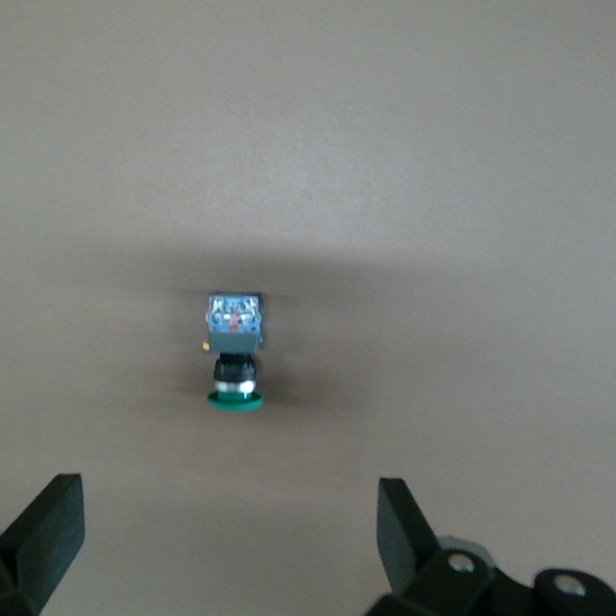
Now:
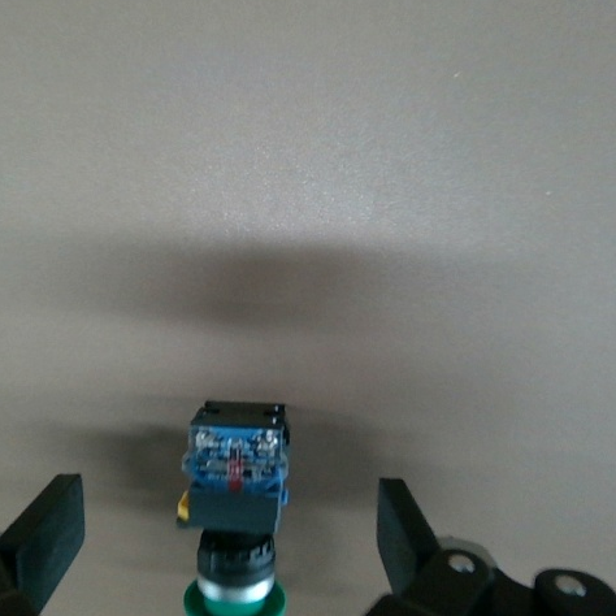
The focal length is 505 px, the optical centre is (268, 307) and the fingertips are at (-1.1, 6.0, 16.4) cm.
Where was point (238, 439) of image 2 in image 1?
[235, 303]
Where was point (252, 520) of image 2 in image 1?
[243, 346]
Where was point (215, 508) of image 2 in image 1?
[223, 341]
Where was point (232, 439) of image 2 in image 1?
[232, 303]
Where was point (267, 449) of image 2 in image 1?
[249, 307]
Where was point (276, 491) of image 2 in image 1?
[254, 330]
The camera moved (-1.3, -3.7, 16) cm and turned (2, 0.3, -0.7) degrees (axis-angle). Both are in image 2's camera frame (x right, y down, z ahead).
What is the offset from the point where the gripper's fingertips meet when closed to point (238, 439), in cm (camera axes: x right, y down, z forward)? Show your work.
Same point in image 1: (235, 303)
Lens distortion: small
Without the rotation = (235, 303) rotated by (-2, -0.3, 0.7) degrees = (232, 320)
Disparity in y = 320 - 439 = -119 px
Pixels from centre = 320 - 307 = 13 px
Depth = (focal length * move down - pixels from centre * move ahead) / disparity = (505 * (-3.7) - 13 * 16) / (-119) = (-1868.5 - 208) / (-119) = -2076.5 / (-119) = 17.4 cm
Right of the camera = (x - centre x) * depth / focal length = (238 - 268) * 17.4 / 505 = -1.0 cm
Down from the camera = (y - centre y) * depth / focal length = (439 - 307) * 17.4 / 505 = 4.5 cm
Offset = (right, down, depth) - fingertips = (-1.0, 4.5, 17.4) - (-1.1, 6.0, 16.4) = (0.1, -1.5, 1.0) cm
Would closing now pinch that exact spot? maybe
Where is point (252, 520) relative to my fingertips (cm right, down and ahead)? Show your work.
Same point in image 1: (243, 346)
Lens distortion: small
Without the rotation = (243, 346) rotated by (-2, -0.3, 0.7) degrees = (240, 363)
Disparity in y = 363 - 520 = -157 px
Pixels from centre = 363 - 307 = 56 px
Depth = (focal length * move down - pixels from centre * move ahead) / disparity = (505 * (-3.7) - 56 * 16) / (-157) = (-1868.5 - 896) / (-157) = -2764.5 / (-157) = 17.6 cm
Right of the camera = (x - centre x) * depth / focal length = (252 - 268) * 17.6 / 505 = -0.6 cm
Down from the camera = (y - centre y) * depth / focal length = (520 - 307) * 17.6 / 505 = 7.4 cm
Offset = (right, down, depth) - fingertips = (-0.6, 7.4, 17.6) - (-1.1, 6.0, 16.4) = (0.5, 1.4, 1.2) cm
Would closing now pinch that exact spot? maybe
